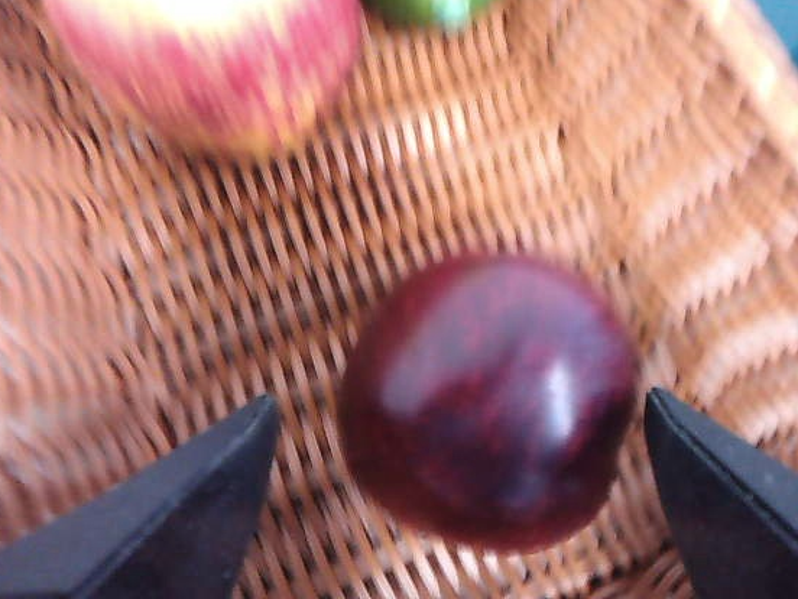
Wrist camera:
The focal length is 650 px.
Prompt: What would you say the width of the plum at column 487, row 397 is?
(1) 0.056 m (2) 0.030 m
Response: 1

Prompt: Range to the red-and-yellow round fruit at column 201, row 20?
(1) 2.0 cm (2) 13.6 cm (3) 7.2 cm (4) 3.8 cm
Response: 2

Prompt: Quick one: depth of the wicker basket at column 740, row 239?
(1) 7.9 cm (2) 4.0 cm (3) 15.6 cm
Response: 3

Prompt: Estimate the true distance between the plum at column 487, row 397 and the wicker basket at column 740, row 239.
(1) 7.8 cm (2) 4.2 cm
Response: 1

